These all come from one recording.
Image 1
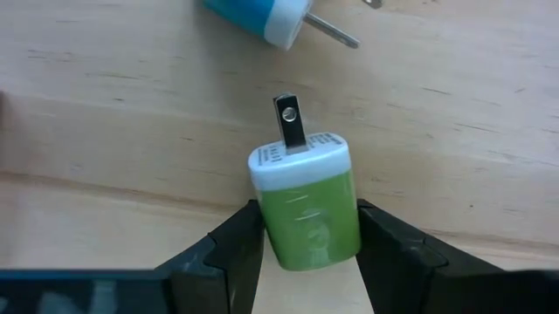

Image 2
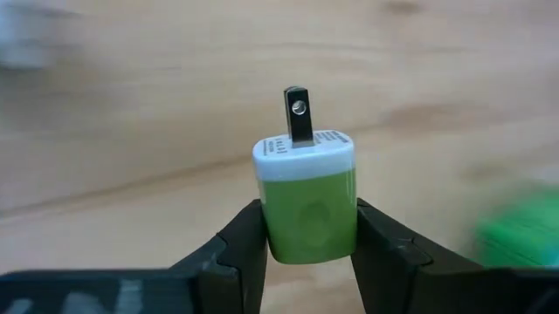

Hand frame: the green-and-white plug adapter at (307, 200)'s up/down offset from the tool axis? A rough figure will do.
0.02 metres up.
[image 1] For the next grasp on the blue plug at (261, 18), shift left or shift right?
Left.
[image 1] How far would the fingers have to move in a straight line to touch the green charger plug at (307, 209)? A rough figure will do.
0.03 metres.
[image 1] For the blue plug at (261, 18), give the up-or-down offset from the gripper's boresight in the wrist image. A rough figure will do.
0.06 metres up.
